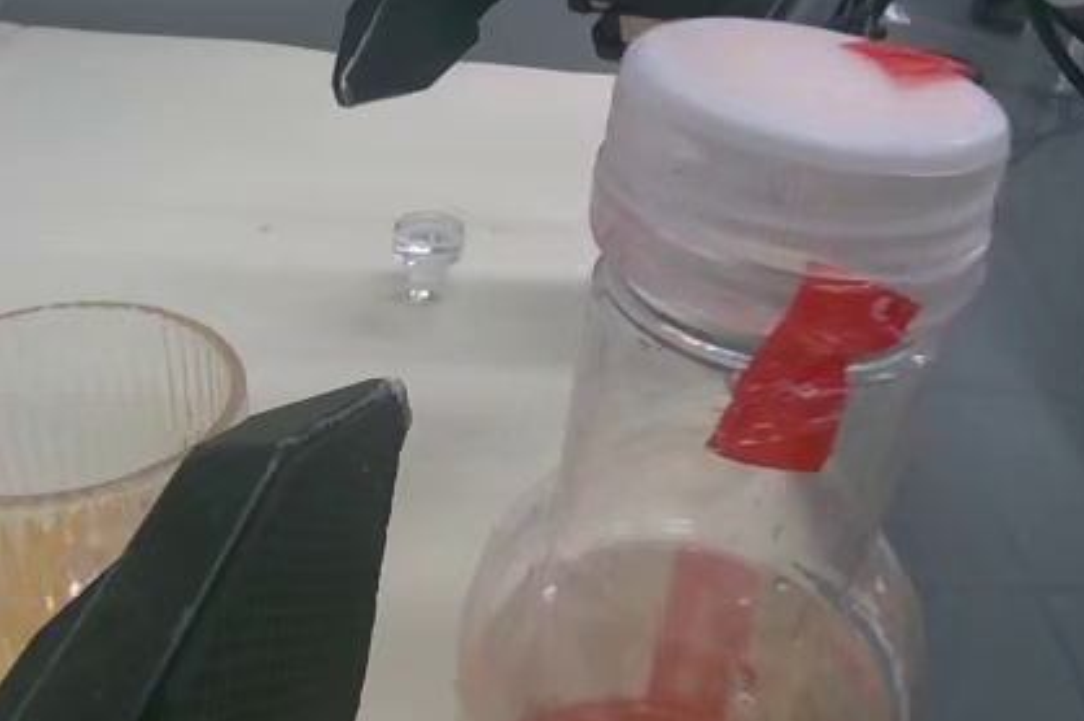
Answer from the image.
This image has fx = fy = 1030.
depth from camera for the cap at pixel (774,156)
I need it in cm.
around 8.2 centimetres
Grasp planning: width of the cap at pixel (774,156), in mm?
around 35 millimetres
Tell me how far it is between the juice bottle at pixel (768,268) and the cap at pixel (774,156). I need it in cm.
around 1.0 centimetres
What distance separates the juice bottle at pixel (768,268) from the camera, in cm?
around 8.6 centimetres
